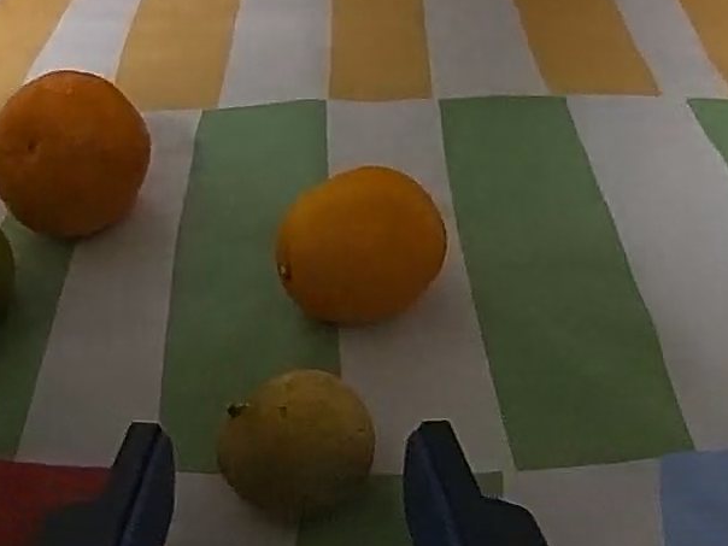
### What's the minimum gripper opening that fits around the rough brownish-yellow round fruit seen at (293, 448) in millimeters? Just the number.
27

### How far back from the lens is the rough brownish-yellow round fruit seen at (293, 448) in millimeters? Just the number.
121

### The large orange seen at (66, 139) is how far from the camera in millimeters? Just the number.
166

